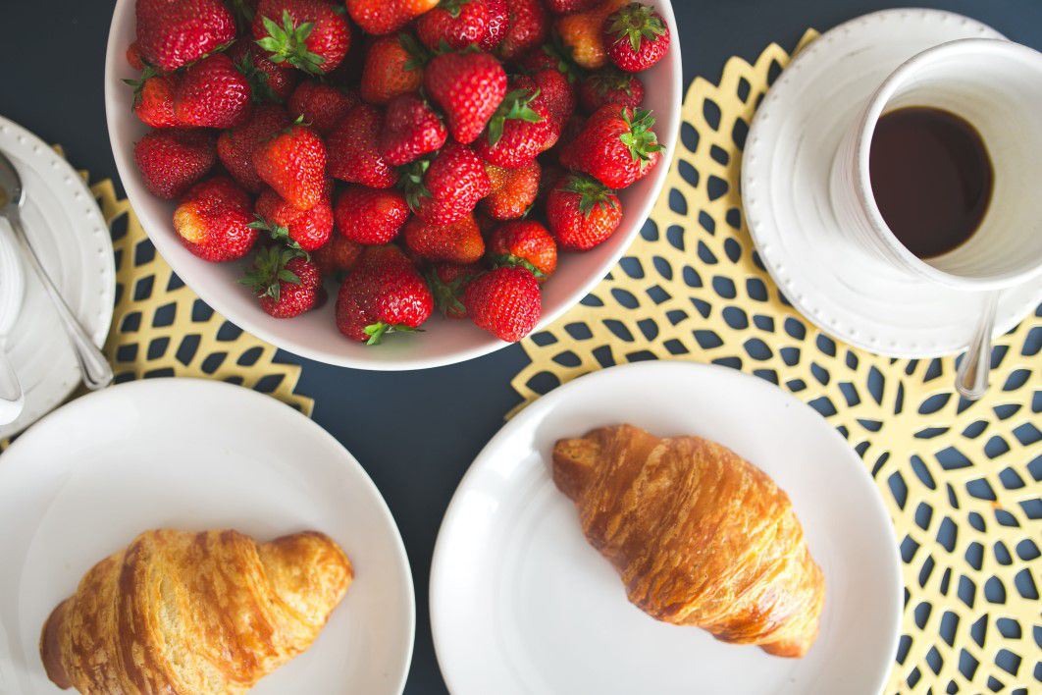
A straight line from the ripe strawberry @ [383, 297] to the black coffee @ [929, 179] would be 22.8 centimetres long.
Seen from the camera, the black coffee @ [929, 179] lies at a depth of 39.7 centimetres.
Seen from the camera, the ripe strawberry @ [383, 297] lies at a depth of 34.0 centimetres.
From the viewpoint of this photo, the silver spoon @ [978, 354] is 40.4 centimetres away.
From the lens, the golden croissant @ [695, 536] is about 39.1 centimetres away.
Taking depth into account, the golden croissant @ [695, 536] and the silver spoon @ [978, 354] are 14.1 centimetres apart.
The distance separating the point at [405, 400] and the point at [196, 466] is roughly 9.4 centimetres.
